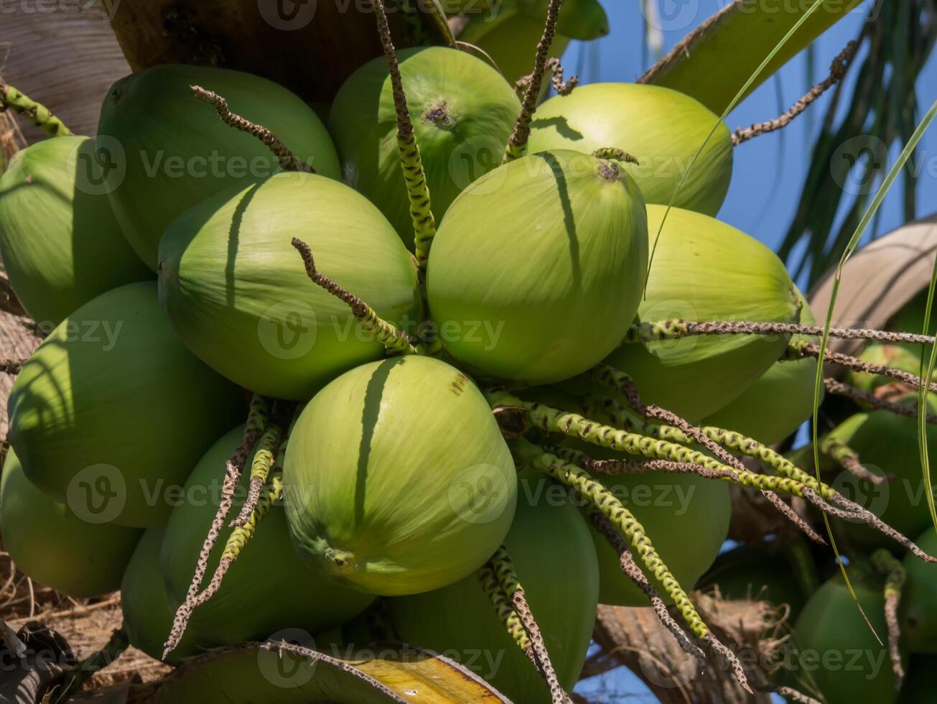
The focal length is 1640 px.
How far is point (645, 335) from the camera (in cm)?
149.1
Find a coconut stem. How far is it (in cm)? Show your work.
Pixel: (223, 504)
Opposite edges: (165, 656), (263, 397)
Span in pixels = sqrt((263 - 165)^2 + (656 - 397)^2) = 277 px
Real span ≈ 23.2 cm
Depth = focal length * real span / span in pixels = 1640 * 23.2 / 277 = 137.4 cm
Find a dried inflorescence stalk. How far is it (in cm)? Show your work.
Pixel: (252, 131)
Opposite edges: (192, 85), (314, 172)
Span in pixels = sqrt((314 - 192)^2 + (172 - 85)^2) = 150 px
Real span ≈ 12.9 cm
Depth = focal length * real span / span in pixels = 1640 * 12.9 / 150 = 141.0 cm
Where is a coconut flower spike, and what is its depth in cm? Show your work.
Pixel: (225, 559)
Opposite edges: (163, 655), (281, 473)
Span in pixels = sqrt((281 - 163)^2 + (655 - 473)^2) = 217 px
Real span ≈ 17.3 cm
Depth = focal length * real span / span in pixels = 1640 * 17.3 / 217 = 130.7 cm
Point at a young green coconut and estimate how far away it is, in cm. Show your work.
Pixel: (273, 292)
Opposite edges: (161, 292), (414, 272)
Span in pixels = sqrt((414 - 161)^2 + (292 - 272)^2) = 254 px
Real span ≈ 22.0 cm
Depth = focal length * real span / span in pixels = 1640 * 22.0 / 254 = 142.0 cm
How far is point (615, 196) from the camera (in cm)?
140.6
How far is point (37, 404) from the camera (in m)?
1.497
